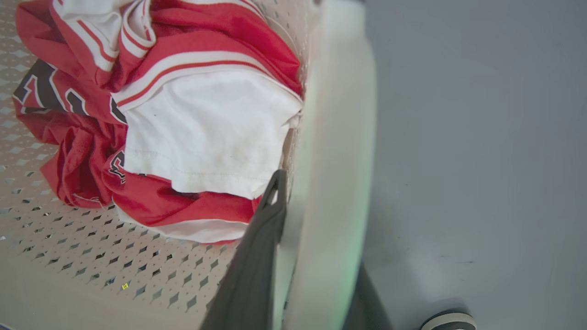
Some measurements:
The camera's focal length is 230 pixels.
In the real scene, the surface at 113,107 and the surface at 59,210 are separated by 0.12 metres, point to point.
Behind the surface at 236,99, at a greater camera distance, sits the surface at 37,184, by 0.05 metres.
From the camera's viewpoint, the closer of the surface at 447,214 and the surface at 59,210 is the surface at 59,210.
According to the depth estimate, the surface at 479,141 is 0.22 metres from the camera.
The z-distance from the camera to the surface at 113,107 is 0.18 metres.
